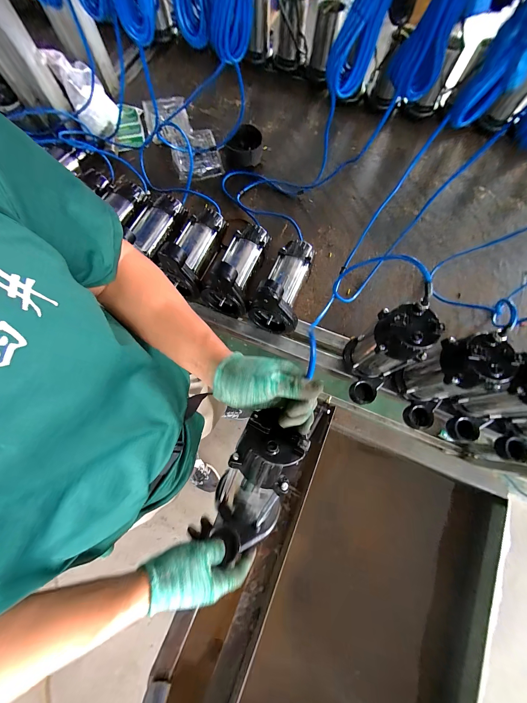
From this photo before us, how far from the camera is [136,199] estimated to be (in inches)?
27.23

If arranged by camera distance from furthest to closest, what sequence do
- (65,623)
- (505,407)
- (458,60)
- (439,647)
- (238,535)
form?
(458,60)
(439,647)
(505,407)
(238,535)
(65,623)

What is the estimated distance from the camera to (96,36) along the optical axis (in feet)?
2.586

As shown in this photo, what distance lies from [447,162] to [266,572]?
4.343ft

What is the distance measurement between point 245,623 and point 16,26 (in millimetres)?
1421

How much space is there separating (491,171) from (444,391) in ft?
2.863

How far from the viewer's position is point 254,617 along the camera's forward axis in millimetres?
502

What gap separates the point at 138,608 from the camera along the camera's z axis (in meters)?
0.319

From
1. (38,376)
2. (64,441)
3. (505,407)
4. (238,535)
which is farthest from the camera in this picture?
(505,407)

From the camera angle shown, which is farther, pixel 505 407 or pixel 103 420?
pixel 505 407

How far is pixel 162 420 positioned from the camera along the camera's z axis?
35.6 centimetres

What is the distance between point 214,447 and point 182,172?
1154 millimetres

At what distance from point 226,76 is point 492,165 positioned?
917 mm

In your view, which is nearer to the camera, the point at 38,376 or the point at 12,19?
the point at 38,376

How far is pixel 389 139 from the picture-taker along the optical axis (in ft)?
2.876

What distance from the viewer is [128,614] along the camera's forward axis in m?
0.313

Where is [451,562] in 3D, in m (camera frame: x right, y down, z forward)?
(0.462, 0.519, 0.636)

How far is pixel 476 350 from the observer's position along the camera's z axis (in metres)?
0.420

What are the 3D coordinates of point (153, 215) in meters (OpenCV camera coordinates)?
(-0.289, -0.357, 0.677)

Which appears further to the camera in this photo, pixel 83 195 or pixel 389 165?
pixel 389 165

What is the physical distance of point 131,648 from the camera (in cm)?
111.5

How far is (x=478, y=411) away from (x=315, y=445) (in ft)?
1.234

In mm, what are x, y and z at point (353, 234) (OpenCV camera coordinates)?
(272, -352, 780)
